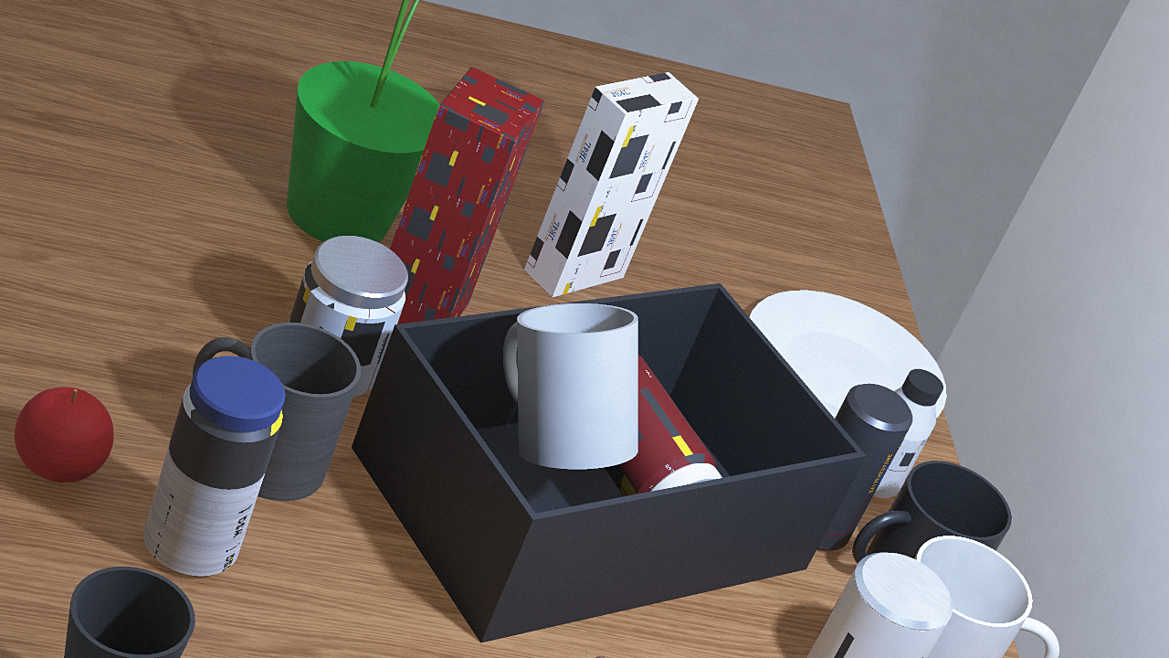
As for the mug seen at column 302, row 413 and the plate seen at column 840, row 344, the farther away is the plate.
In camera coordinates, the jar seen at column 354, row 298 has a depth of 1.7 m.
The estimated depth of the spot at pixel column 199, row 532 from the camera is 1.6 m.
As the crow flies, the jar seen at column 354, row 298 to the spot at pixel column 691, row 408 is 0.3 m.
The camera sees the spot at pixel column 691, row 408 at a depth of 1.9 m.
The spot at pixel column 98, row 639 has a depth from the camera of 1.4 m.
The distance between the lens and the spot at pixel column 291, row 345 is 1.7 m.
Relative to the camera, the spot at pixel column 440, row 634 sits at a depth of 1.6 m.
